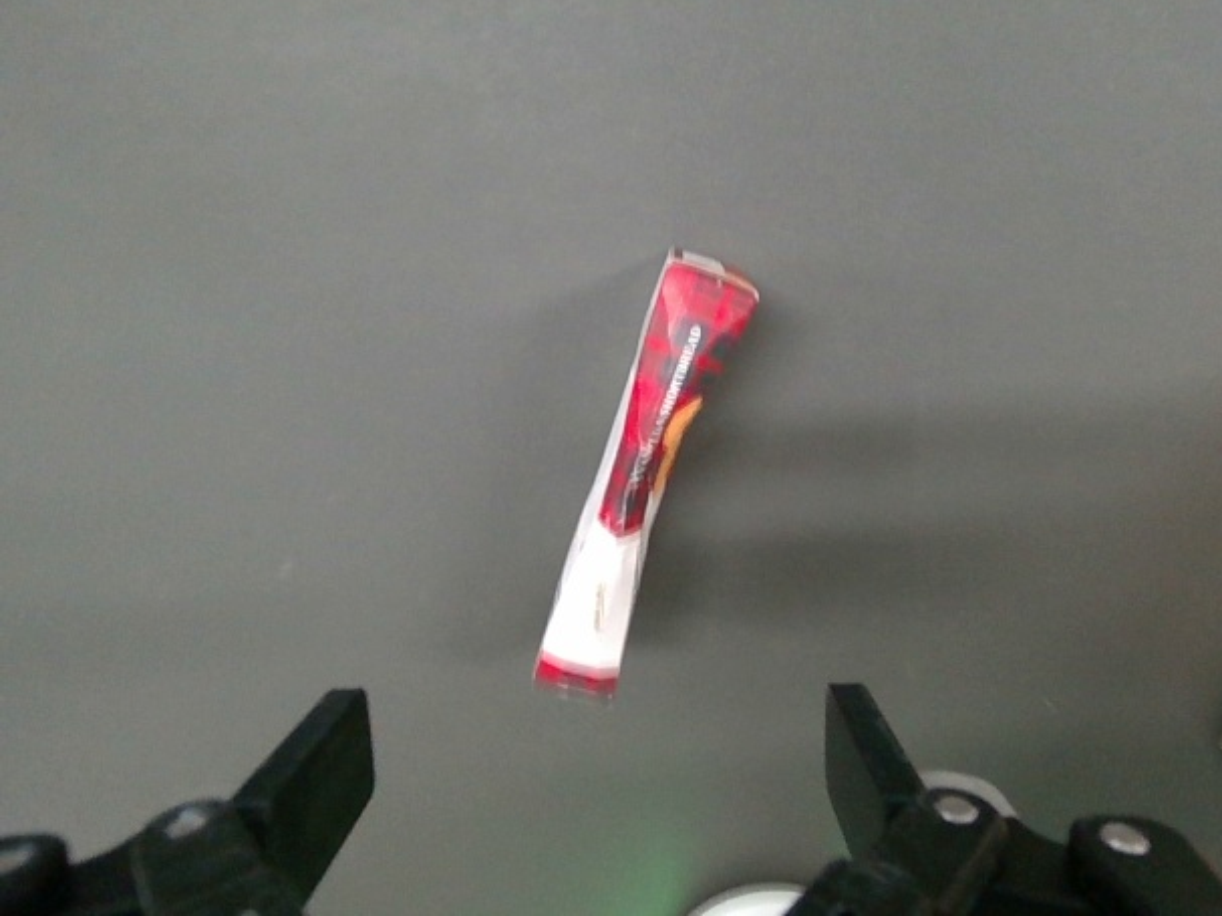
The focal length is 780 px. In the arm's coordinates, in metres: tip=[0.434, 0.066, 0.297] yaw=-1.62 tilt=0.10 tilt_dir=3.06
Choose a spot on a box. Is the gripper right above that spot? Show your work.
Box: at (649, 464)
Where the gripper would land: (622, 437)
Gap right in the image ≈ 0.013 m
Gap up in the image ≈ -0.011 m
Image right, in the arm's axes = (cos(yaw), sin(yaw)) = (cos(-1.62), sin(-1.62)) = (-0.049, -0.999)
Image up, in the arm's axes = (-sin(yaw), cos(yaw)) = (0.999, -0.049)
Move = gap right × image right + gap up × image up = 0.013 × (-0.049, -0.999) + (-0.011) × (0.999, -0.049) = (-0.012, -0.012) m
Target = tip + move = (0.434, 0.066) + (-0.012, -0.012) = (0.422, 0.054) m
Distance to move = √((-0.012)² + (-0.012)²) = 0.017 m
Lined up (within 0.02 m)? 0.017 < 0.02, so yes
